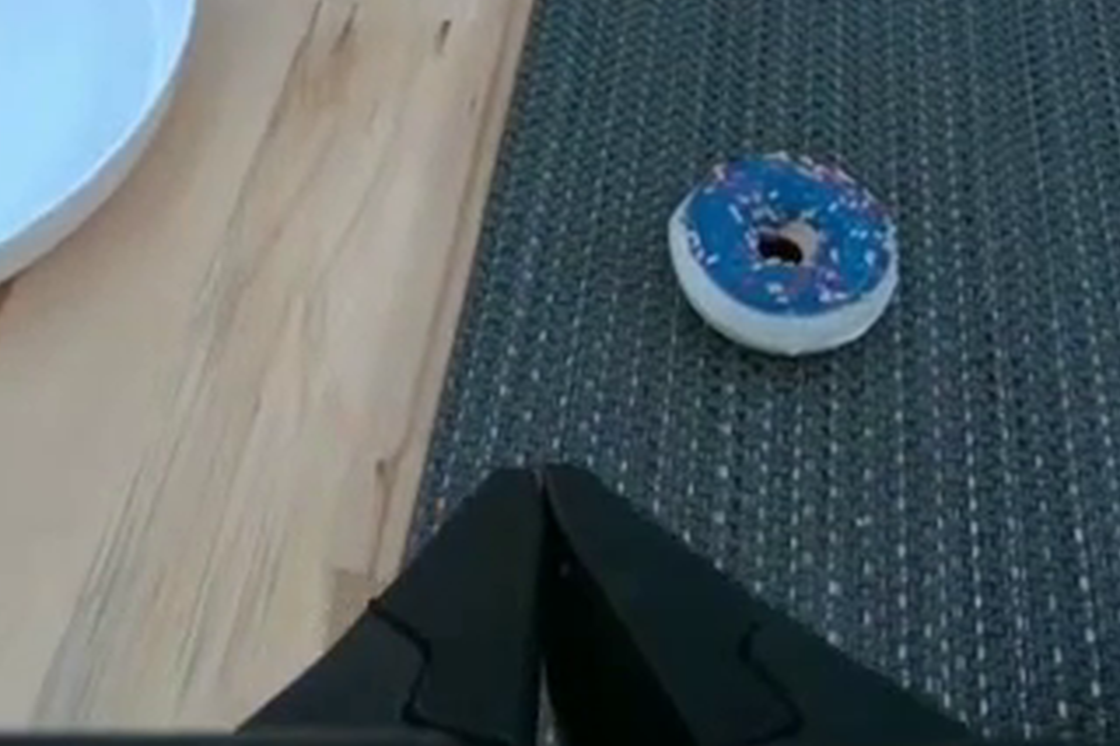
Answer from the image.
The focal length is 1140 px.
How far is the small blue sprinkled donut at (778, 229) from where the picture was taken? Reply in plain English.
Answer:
About 25.3 centimeters.
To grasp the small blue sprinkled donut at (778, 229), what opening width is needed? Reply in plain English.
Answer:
Maybe 4.7 centimeters.
